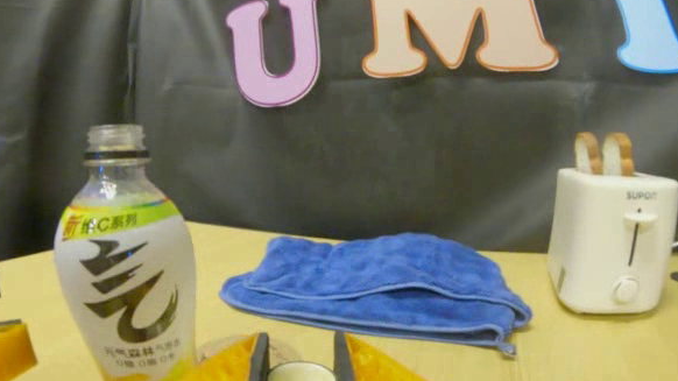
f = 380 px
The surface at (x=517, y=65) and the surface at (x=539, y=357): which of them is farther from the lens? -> The surface at (x=517, y=65)
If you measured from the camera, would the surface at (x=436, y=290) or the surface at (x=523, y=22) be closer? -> The surface at (x=436, y=290)
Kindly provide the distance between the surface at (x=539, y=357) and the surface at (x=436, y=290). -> About 12.7 centimeters
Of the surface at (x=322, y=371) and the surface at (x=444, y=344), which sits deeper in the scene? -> The surface at (x=444, y=344)
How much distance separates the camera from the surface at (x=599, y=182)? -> About 30.5 centimeters
